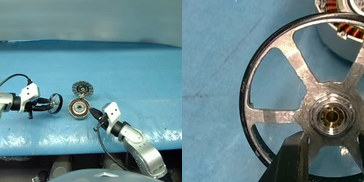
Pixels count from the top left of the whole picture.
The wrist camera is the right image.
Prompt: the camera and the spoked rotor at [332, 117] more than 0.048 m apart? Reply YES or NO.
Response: YES

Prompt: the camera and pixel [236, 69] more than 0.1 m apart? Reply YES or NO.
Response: YES

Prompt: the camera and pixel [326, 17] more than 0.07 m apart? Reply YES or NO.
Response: YES

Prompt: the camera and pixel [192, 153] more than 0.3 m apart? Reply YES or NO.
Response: NO

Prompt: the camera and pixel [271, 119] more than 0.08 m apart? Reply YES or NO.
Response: YES

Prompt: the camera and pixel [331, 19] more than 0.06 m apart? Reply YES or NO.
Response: YES

